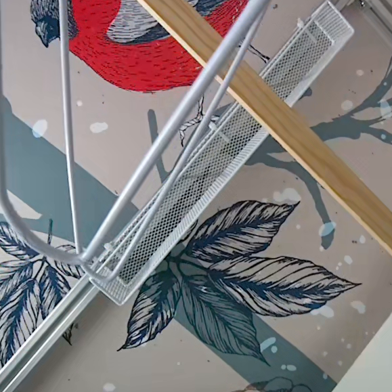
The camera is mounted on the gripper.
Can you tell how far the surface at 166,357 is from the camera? Approximately 27.9 in.
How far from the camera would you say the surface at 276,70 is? Approximately 24.1 in.
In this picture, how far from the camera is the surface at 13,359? Approximately 26.5 in.
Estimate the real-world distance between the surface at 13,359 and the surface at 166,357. Approximately 8.1 in.
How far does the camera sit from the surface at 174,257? Approximately 27.6 in.
